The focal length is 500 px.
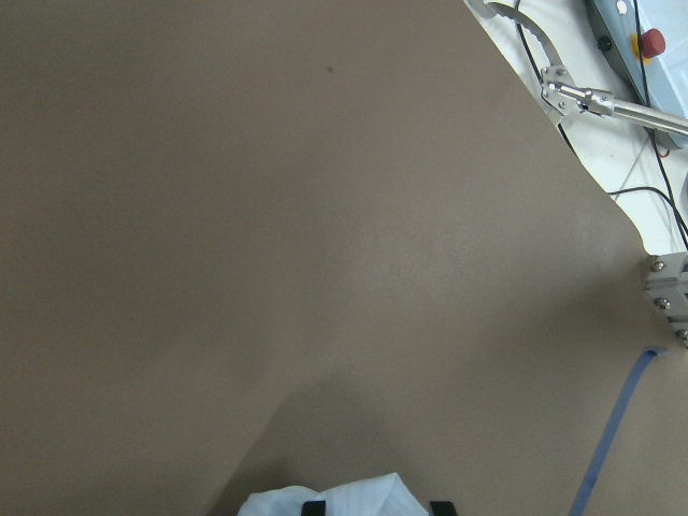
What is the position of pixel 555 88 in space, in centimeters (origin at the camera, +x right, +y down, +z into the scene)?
(20.0, -16.4, 47.4)

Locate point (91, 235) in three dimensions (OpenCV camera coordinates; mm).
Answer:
(-97, -10, 192)

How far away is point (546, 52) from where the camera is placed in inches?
19.00

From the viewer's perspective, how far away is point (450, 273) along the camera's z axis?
275 millimetres

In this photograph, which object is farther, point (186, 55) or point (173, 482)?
point (186, 55)

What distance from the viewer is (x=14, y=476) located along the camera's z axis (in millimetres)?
169

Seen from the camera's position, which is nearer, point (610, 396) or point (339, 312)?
point (339, 312)

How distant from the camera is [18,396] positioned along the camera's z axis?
17.3 cm

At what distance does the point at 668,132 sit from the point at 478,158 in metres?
0.376

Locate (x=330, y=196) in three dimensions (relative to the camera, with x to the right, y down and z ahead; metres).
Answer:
(-0.007, -0.032, 0.246)

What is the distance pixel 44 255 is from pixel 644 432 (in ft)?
1.199

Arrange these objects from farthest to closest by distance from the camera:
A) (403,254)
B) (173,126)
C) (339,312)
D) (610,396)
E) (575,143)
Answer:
1. (575,143)
2. (610,396)
3. (403,254)
4. (339,312)
5. (173,126)

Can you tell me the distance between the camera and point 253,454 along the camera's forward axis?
0.209m

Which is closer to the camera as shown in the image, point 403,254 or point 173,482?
point 173,482

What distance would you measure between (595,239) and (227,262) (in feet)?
0.832

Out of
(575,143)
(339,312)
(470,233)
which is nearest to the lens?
(339,312)

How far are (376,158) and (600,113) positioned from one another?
34.3cm

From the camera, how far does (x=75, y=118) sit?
0.641ft

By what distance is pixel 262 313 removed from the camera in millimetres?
220

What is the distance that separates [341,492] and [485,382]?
0.117 meters

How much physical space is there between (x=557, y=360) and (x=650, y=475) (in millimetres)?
113

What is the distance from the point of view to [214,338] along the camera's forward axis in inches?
8.21

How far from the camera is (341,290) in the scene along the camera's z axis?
24.1cm
